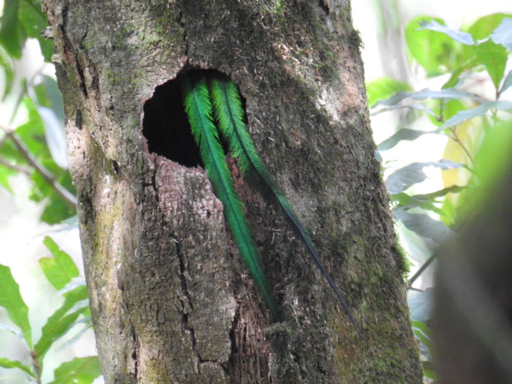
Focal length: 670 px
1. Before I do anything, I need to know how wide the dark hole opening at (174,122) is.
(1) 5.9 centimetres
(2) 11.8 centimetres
2
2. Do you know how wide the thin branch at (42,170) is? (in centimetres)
1.3 centimetres
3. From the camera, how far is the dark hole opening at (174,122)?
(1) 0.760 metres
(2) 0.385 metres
1
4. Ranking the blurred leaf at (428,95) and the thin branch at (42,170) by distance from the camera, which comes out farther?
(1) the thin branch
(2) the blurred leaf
1
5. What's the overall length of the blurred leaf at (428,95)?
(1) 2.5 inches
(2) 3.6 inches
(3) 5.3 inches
3
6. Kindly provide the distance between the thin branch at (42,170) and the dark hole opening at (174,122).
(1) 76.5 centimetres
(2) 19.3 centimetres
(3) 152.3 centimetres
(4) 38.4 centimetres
4
